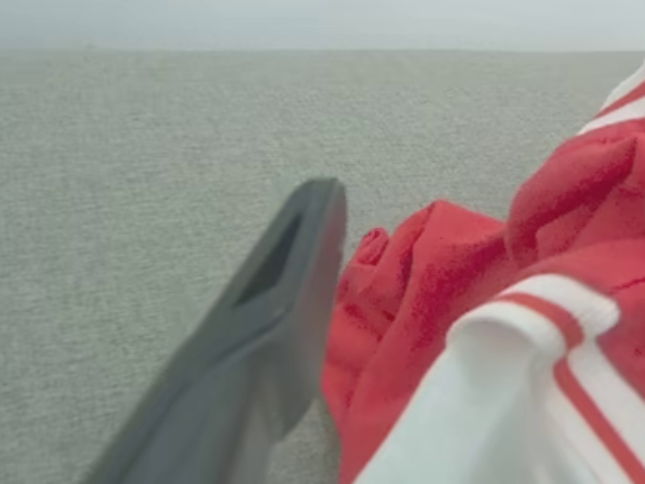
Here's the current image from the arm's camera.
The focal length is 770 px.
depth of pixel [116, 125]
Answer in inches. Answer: 12.7
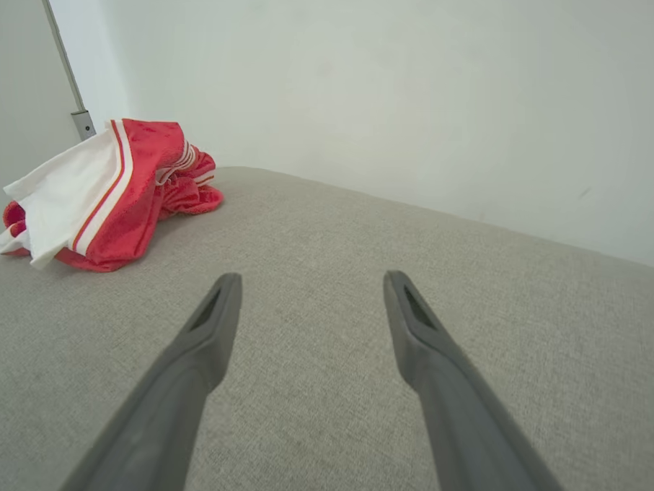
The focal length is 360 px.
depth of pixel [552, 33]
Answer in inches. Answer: 17.5
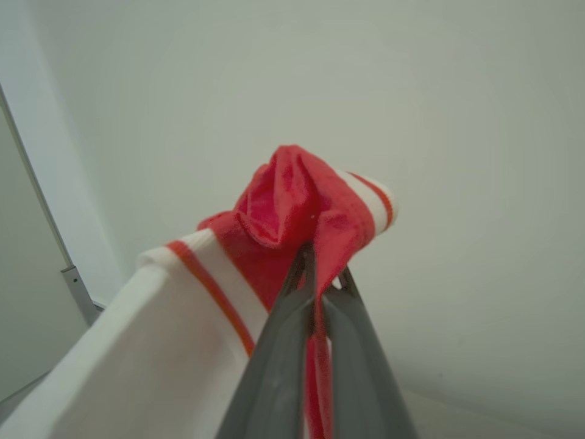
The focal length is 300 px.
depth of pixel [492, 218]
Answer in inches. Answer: 13.2
